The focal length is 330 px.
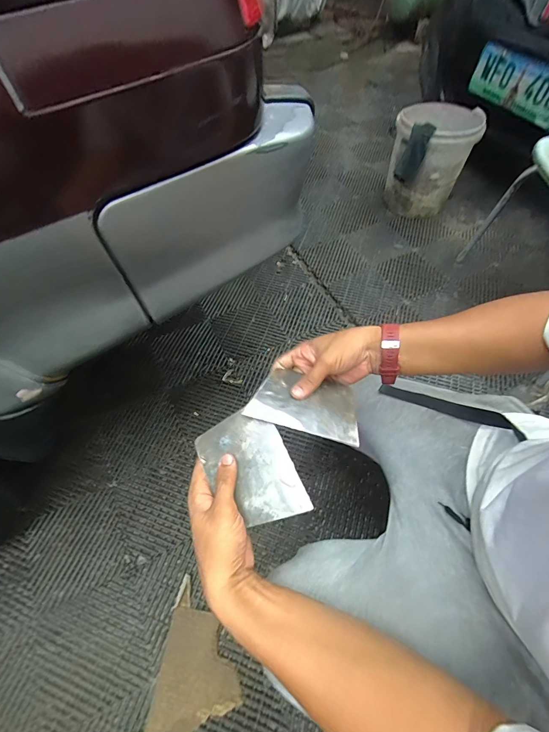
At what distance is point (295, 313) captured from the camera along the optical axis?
113.2 centimetres

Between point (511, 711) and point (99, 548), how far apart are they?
2.523 feet

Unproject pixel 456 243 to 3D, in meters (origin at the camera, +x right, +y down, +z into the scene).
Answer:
(0.705, -0.476, 1.315)

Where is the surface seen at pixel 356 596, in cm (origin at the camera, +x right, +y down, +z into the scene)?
(9.1, 25.6, 37.1)

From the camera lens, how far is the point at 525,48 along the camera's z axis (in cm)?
114.2

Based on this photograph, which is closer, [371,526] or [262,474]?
[262,474]

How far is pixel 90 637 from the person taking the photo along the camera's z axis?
66.4 centimetres

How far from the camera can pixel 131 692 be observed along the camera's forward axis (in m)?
0.622

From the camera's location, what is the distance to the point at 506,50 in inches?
45.70

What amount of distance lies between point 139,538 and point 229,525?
1.821 feet

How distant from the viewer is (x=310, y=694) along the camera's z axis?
284 millimetres

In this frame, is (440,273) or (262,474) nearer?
(262,474)

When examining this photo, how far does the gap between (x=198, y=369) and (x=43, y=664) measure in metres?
0.718

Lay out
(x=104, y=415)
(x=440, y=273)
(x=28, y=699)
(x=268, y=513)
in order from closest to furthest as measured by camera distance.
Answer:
(x=268, y=513) → (x=28, y=699) → (x=104, y=415) → (x=440, y=273)

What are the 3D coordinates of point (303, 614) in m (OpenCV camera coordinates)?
(0.028, 0.243, 0.325)

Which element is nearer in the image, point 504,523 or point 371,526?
point 504,523

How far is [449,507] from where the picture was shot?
0.494m

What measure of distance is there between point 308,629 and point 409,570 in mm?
162

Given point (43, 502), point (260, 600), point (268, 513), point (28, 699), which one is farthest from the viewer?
point (43, 502)

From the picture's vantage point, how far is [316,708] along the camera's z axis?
0.915 ft

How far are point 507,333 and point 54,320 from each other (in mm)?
541

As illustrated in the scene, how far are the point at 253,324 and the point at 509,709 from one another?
95.8 centimetres

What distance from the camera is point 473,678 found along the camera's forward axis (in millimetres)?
350
